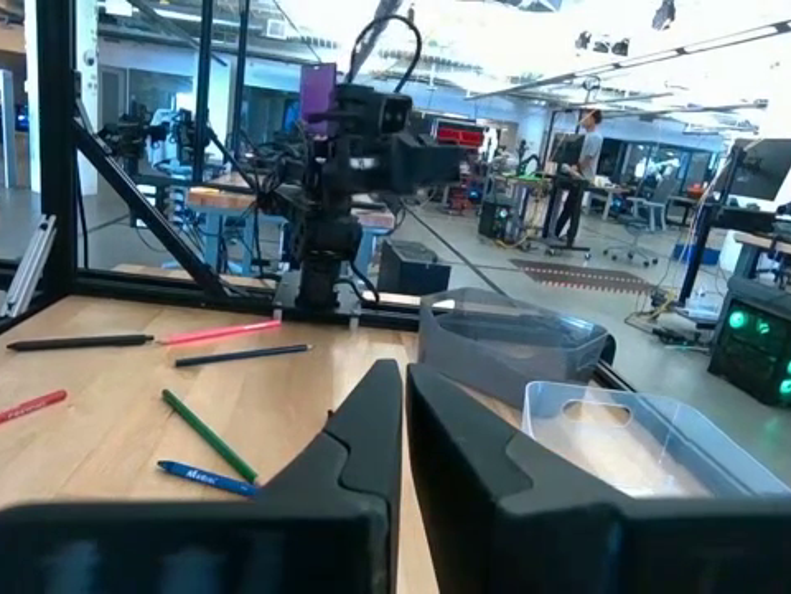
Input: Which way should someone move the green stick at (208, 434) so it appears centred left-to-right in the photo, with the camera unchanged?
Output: right
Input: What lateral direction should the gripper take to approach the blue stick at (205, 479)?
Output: left
